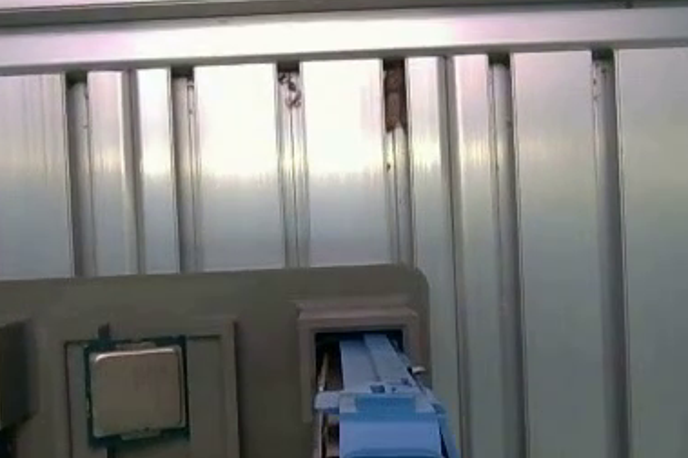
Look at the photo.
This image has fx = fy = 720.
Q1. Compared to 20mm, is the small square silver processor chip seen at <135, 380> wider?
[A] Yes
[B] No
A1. [A]

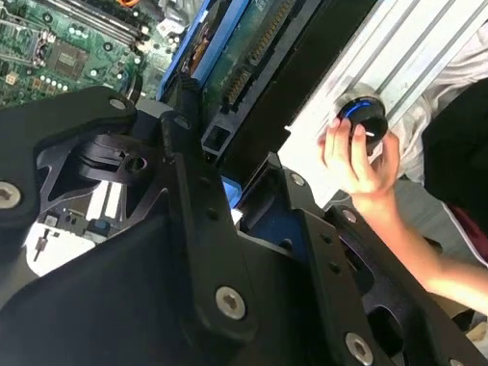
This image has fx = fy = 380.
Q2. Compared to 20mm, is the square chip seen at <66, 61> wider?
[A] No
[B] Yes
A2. [B]

